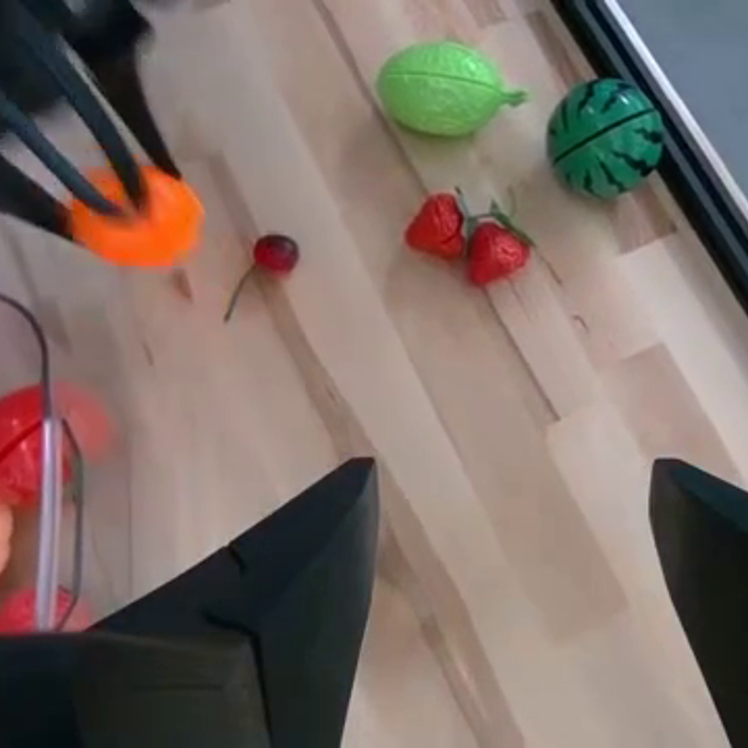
<question>To shove the dark green melon toward the middle of the image, which side of it do you press on, left or right?</question>
<answer>Right.</answer>
<question>Viewed from the camera, which direction does the cherry at [275, 254] move if it trades places with the dark green melon: left or right?</question>
<answer>Right.</answer>
